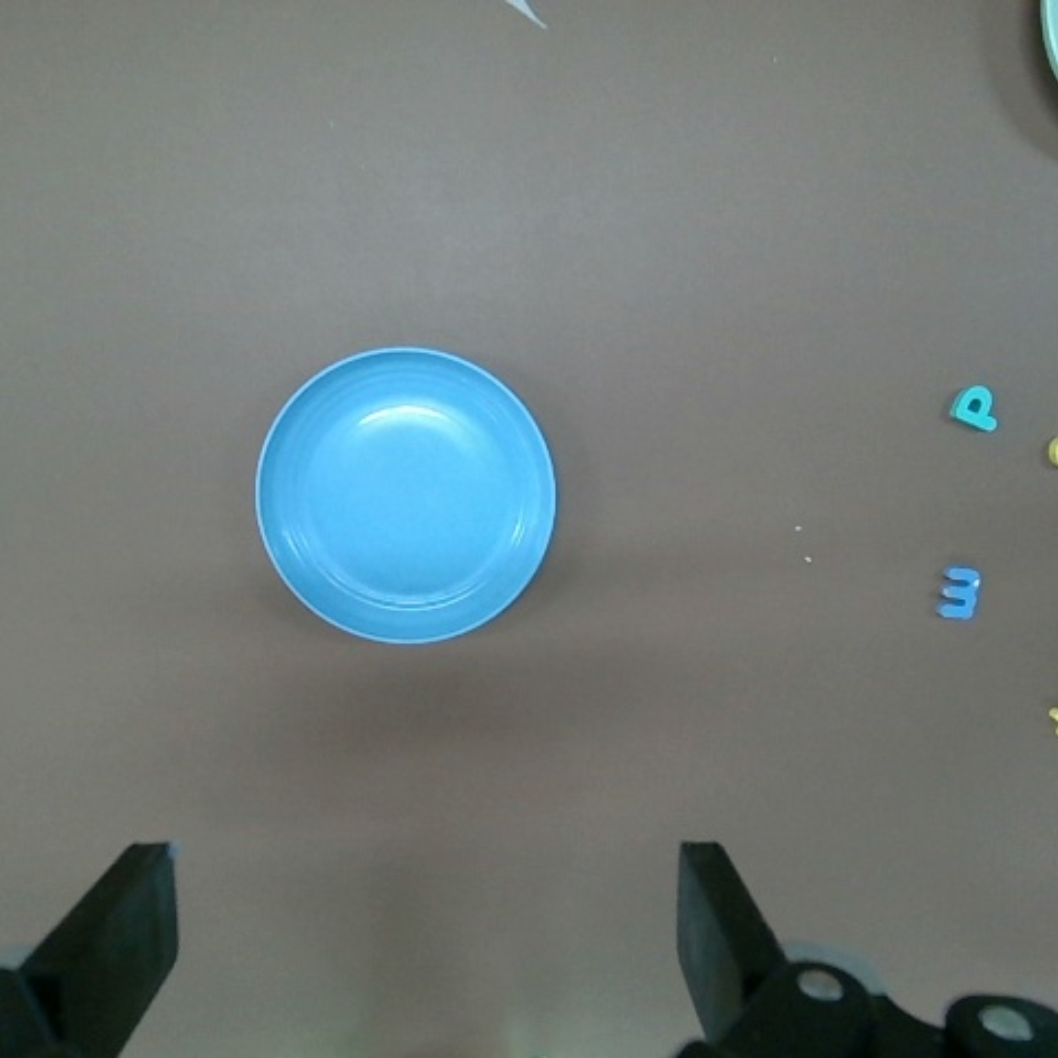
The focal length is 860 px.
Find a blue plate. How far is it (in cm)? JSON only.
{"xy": [404, 479], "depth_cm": 58.0}
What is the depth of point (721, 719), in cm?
62.4
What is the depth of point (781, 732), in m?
0.627
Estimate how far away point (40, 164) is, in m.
0.541
